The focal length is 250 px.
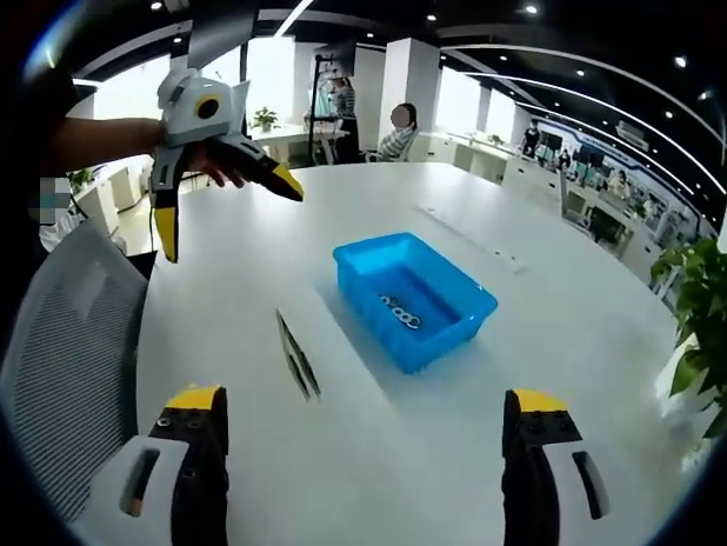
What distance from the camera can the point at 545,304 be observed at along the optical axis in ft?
1.049

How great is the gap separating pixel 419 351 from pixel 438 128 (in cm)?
496.5

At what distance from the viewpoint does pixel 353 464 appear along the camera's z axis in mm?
151

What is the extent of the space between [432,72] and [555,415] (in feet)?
16.324

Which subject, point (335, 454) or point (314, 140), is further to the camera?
point (314, 140)

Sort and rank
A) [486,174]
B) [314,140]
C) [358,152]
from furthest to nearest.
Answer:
[486,174] → [358,152] → [314,140]

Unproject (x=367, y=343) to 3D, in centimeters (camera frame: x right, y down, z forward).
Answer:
(0.4, 7.3, 25.3)

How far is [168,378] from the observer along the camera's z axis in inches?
7.20

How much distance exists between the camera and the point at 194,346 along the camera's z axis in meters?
0.222

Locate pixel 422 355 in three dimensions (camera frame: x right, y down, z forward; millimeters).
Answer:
(50, 70, 197)

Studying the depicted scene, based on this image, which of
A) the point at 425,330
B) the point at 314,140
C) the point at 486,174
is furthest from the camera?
the point at 486,174

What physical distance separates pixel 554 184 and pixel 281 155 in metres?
3.072

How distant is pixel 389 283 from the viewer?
332 millimetres

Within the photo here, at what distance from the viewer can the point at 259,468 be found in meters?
0.137

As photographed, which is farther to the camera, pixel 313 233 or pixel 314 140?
pixel 314 140

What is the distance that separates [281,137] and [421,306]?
217.4 centimetres

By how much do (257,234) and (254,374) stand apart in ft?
0.936

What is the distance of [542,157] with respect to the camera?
345.2cm

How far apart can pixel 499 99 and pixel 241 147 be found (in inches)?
246.37

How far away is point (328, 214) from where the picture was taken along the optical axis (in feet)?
1.647

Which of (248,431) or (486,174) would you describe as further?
(486,174)

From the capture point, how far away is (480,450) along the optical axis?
15.8 centimetres

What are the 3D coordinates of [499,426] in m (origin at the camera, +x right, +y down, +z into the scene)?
(0.127, 0.143, 0.174)
